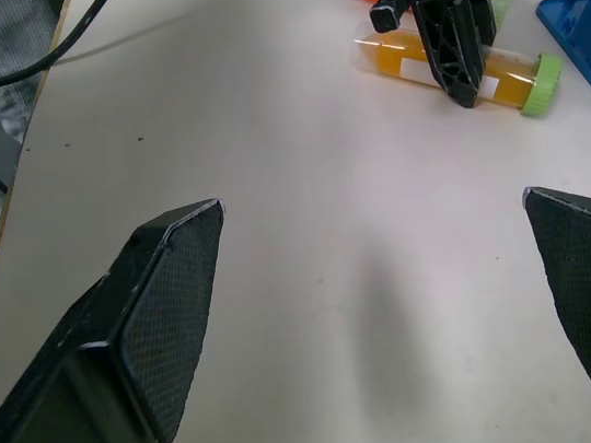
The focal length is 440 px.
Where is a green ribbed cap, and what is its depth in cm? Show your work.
Pixel: (546, 85)
Edge pixels: (533, 116), (554, 55)
Apparent size = √((554 − 533)² + (116 − 55)²) = 65 px
Real size ≈ 3.5 cm
Depth = focal length × real size / apparent size = 440 × 3.5 / 65 = 23.7 cm
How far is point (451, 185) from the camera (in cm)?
20.9
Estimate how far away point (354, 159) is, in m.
0.217
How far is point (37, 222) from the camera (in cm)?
19.2
